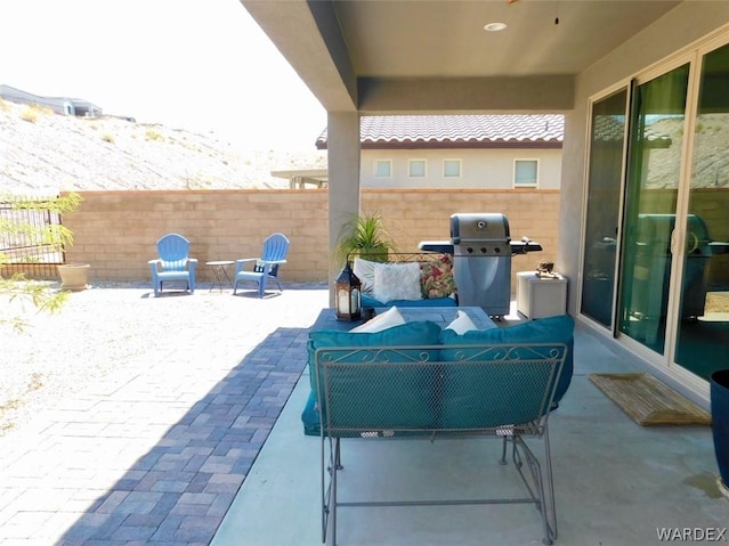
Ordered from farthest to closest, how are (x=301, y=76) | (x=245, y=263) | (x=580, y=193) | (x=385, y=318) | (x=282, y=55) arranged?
(x=245, y=263)
(x=580, y=193)
(x=301, y=76)
(x=282, y=55)
(x=385, y=318)

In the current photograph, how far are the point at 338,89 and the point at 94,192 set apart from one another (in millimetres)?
5807

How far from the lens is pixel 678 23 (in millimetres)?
3345

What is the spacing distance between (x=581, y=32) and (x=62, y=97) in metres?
32.1

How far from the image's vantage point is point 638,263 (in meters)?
3.93

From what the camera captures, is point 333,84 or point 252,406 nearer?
point 252,406

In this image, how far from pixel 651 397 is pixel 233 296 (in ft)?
17.9

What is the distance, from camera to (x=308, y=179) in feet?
45.4

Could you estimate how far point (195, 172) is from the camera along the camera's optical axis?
24995 mm

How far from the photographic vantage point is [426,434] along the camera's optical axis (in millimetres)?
1981

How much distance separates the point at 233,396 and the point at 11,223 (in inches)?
76.0

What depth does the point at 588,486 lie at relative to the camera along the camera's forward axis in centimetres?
230

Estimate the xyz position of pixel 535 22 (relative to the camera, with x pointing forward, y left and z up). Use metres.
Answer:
(3.64, -1.31, 1.91)

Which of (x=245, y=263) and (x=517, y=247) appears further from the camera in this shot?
(x=245, y=263)

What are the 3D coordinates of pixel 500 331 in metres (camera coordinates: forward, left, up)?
(1.89, -0.54, -0.23)

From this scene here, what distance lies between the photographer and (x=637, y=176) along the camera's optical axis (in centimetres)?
396

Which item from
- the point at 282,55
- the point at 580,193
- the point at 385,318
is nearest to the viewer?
the point at 385,318

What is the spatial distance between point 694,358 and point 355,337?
105 inches

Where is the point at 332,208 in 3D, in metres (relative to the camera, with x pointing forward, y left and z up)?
(5.57, 0.37, 0.76)

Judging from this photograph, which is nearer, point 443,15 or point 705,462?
point 705,462

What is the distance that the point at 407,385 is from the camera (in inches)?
73.7

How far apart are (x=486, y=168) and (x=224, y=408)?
7794 mm

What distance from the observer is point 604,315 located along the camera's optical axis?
15.0 ft
